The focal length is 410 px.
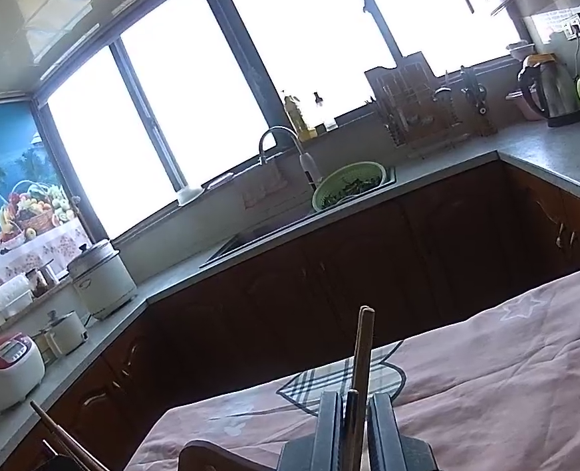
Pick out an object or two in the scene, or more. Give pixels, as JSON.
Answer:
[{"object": "wooden chopstick", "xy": [350, 440]}]

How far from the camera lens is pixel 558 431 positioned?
0.253 metres

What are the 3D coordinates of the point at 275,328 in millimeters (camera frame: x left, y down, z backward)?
(57, 349, -1515)

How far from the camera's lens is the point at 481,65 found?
1.628 meters

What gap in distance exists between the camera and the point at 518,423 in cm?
28.7

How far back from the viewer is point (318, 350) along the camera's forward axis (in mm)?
1508

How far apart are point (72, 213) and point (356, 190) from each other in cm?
177.5

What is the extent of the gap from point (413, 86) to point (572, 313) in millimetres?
1383

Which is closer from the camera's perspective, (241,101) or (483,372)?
(483,372)

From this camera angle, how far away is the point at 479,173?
1199 mm

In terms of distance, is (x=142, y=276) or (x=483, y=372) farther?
(x=142, y=276)

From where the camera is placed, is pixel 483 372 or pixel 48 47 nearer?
pixel 483 372

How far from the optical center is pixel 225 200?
80.15 inches

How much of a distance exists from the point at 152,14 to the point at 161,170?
36.78 inches

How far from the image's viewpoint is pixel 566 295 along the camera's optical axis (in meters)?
0.416

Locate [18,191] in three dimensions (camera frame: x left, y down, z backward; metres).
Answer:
(1.536, -0.306, -1.937)

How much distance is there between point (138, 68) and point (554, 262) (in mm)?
2244

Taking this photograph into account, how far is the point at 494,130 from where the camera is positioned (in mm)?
1468
